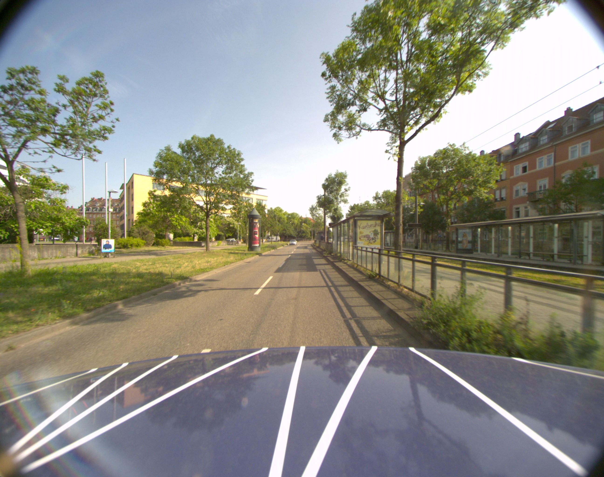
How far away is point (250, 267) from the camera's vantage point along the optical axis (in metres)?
13.0

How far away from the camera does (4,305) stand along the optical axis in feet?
16.0

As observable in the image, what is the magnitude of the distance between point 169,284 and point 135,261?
7253mm

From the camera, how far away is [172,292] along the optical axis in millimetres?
7047

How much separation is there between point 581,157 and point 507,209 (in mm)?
11117

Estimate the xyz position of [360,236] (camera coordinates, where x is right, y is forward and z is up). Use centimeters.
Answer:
(283, 1050, 22)

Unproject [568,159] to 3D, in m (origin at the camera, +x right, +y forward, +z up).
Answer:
(34.97, 27.98, 10.67)

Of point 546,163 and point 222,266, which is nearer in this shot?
point 222,266

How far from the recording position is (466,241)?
18463 mm

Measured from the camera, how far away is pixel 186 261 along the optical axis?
13.7 meters

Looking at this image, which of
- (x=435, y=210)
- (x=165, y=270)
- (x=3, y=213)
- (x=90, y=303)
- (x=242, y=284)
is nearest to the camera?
(x=90, y=303)

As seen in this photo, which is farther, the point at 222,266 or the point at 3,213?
the point at 3,213

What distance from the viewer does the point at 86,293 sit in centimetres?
612

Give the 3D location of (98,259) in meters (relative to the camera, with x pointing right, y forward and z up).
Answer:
(-13.07, 13.58, -1.17)

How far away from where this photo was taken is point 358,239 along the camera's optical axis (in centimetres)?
1048

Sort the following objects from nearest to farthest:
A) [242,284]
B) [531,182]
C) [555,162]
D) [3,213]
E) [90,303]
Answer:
[90,303], [242,284], [3,213], [555,162], [531,182]

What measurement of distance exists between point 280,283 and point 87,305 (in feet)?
17.2

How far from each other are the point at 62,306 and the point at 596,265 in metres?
20.8

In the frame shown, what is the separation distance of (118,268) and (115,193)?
7088 millimetres

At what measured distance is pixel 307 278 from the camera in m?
8.95

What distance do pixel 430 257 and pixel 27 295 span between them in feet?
72.3

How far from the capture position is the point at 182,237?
119ft

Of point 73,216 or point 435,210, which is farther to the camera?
point 435,210
